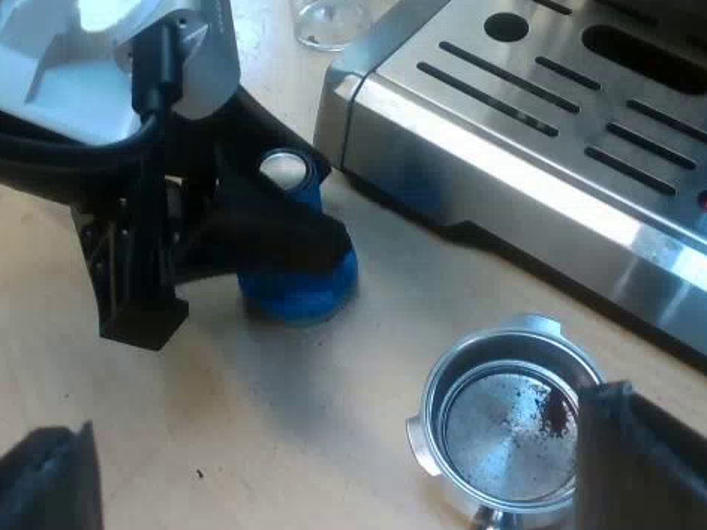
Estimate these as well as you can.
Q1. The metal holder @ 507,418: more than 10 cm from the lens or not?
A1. yes

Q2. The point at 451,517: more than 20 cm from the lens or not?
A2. yes

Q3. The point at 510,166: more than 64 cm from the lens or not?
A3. no

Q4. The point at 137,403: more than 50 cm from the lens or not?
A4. no

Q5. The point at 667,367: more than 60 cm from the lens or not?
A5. no

